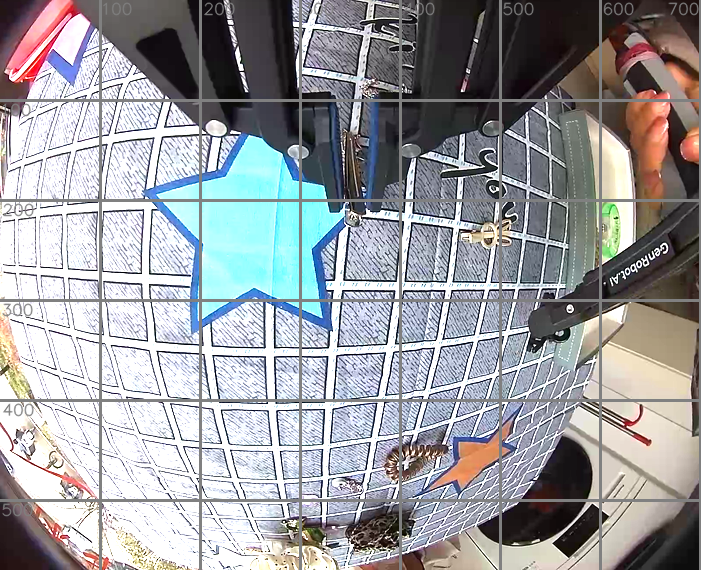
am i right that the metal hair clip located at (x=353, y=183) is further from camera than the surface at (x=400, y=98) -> Yes.
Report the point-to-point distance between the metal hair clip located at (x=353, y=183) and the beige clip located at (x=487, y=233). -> 11.8 cm.
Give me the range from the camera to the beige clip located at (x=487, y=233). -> 18.5 cm.
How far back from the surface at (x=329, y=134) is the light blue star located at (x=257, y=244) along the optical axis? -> 7.5 cm.
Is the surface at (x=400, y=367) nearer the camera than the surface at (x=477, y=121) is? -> No.
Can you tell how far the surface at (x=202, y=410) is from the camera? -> 14.7 cm.
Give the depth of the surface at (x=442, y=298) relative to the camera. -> 18.4 cm.
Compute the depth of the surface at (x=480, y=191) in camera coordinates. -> 18.0 cm.
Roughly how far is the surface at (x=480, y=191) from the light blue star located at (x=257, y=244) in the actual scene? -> 15.8 cm.
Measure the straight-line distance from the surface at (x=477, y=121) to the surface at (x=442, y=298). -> 14.0 cm.
